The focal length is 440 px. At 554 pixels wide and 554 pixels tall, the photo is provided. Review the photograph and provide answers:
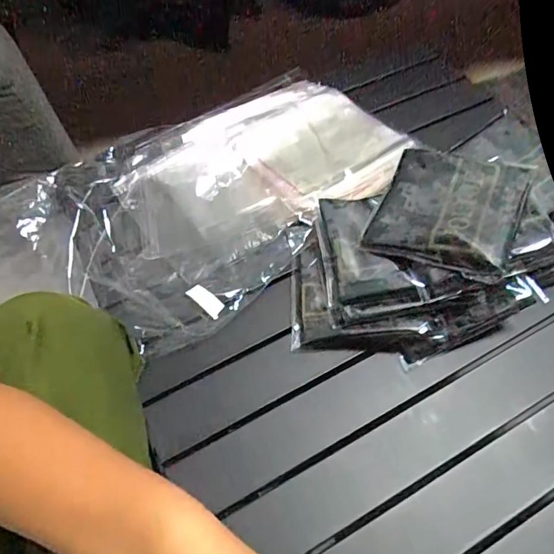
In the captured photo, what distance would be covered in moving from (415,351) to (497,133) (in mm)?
264

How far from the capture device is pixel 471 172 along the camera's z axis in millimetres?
431

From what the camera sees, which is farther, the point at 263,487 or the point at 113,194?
the point at 113,194

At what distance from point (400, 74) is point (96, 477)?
600mm

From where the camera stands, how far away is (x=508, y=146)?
47.6 centimetres

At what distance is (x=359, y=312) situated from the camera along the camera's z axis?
16.35 inches

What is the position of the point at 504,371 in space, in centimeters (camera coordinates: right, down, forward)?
(21.5, 8.9, 41.6)

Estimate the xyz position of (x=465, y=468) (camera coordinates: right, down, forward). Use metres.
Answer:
(0.158, 0.161, 0.371)

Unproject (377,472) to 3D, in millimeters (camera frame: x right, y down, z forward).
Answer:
(85, 166, 373)

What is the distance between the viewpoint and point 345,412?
0.400m

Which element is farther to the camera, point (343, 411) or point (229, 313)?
point (229, 313)

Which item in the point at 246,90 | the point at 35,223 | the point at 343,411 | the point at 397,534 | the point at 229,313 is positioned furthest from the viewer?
the point at 246,90

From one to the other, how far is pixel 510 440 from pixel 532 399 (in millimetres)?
47

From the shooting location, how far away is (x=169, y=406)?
0.412 m

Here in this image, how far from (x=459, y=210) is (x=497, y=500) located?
25.2 centimetres

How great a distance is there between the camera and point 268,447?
38.8cm

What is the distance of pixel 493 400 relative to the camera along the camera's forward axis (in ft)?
1.320

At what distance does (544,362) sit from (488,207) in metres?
0.159

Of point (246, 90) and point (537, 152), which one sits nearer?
point (537, 152)

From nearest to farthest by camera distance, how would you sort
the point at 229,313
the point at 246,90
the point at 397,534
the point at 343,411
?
the point at 397,534 < the point at 343,411 < the point at 229,313 < the point at 246,90

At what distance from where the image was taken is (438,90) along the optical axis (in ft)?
1.992

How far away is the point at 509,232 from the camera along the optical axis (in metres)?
0.391

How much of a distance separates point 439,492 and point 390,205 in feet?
0.850
